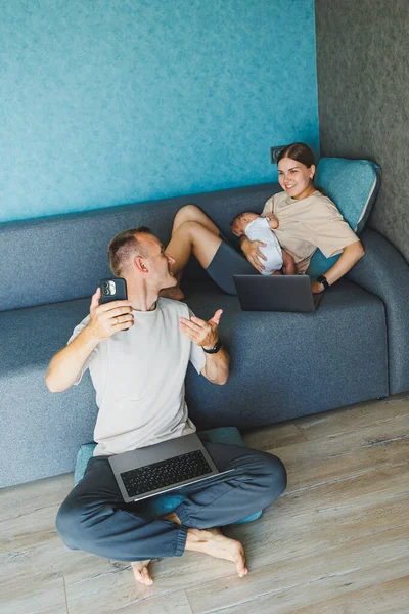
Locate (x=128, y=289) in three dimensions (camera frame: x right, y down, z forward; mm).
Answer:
(-234, -55, 2053)

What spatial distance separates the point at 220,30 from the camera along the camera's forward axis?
3131 mm

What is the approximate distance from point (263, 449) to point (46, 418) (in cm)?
78

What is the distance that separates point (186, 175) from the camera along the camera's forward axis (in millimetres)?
3275

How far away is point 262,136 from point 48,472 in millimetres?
1929

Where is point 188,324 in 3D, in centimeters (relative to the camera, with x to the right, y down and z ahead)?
(-5, 5, 198)

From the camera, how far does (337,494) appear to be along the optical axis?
212 cm

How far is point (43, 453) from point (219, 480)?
2.34ft

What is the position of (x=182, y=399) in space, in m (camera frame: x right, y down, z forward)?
(-0.07, 0.30, 2.13)

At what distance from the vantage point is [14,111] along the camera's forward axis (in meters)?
2.98

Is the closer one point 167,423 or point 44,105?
point 167,423

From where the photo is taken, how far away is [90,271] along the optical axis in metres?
2.93

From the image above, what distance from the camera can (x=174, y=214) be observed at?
118 inches

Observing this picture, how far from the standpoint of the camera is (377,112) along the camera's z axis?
108 inches

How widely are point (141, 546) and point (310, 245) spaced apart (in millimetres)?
1445

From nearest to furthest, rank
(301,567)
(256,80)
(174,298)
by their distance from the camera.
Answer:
(301,567) < (174,298) < (256,80)

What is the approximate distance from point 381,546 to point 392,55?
180 centimetres

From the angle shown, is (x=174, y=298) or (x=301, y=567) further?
(x=174, y=298)

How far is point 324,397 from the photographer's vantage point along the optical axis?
2.55m

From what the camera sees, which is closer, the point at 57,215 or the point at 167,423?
the point at 167,423

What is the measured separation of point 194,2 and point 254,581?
2.49 meters

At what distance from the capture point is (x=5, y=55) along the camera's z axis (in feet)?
9.55

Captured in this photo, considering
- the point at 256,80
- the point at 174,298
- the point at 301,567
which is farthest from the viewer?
the point at 256,80
